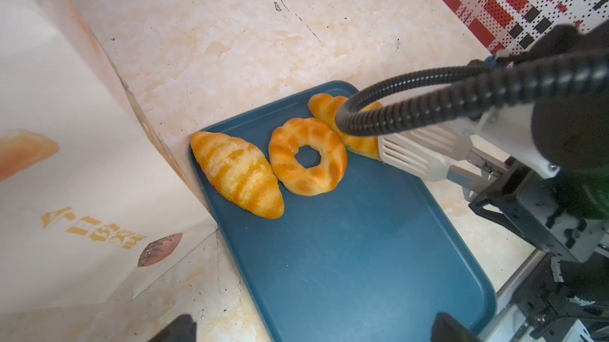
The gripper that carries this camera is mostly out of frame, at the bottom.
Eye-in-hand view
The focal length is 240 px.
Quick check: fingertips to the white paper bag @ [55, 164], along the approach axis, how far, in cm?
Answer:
3.1 centimeters
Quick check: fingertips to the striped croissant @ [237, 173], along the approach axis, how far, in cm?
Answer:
18.6 centimeters
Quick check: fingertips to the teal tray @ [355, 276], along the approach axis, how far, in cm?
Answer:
16.0 centimeters
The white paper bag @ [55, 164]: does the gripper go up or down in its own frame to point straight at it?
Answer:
up
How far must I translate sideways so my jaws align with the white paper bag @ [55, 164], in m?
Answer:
left 0.102 meters
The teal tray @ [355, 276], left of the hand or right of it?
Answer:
right
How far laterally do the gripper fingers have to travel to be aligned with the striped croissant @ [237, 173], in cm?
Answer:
left 8.1 centimeters
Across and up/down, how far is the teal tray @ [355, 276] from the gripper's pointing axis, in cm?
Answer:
right 5.4 centimeters, down 13.4 centimeters
